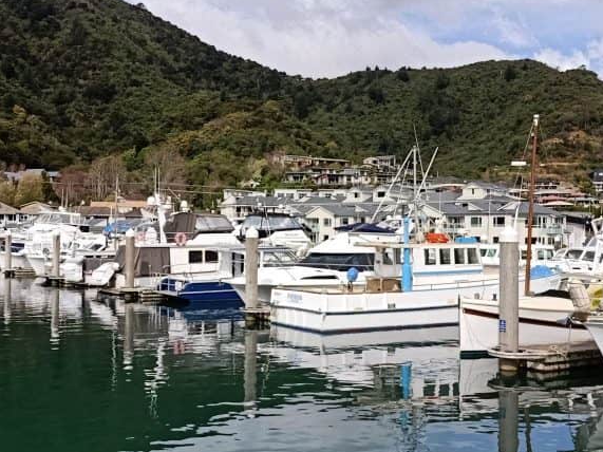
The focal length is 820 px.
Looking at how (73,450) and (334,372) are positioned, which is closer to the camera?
(73,450)

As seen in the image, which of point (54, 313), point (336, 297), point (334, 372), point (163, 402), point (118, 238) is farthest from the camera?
point (118, 238)

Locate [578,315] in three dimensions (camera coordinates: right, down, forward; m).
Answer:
(6.81, 2.20, 20.11)

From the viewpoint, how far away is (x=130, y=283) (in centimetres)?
4256

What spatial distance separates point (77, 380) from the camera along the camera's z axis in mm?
21735

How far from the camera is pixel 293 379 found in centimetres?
2190

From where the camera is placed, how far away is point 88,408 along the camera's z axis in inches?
727

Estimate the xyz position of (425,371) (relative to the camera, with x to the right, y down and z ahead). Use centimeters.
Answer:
(348, 410, 2303)

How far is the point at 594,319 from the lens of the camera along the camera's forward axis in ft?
63.3

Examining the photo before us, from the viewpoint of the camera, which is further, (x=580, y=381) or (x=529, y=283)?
(x=529, y=283)

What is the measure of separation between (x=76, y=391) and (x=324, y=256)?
19602 millimetres

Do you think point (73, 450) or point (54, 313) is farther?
point (54, 313)

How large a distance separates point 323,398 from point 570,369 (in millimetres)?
6918

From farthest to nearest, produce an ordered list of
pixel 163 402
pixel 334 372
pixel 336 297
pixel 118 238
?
pixel 118 238 > pixel 336 297 > pixel 334 372 > pixel 163 402

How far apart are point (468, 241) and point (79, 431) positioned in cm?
2135

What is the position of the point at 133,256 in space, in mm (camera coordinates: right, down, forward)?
(-8760, 1581, 42695)

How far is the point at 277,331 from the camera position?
30.8 meters

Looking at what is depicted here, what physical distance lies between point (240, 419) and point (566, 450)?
663cm

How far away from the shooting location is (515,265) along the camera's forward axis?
69.9ft

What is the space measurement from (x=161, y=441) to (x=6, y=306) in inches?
1042

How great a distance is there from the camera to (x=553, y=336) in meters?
23.6

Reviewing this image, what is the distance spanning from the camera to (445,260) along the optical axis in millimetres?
32137

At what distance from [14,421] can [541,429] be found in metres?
10.9
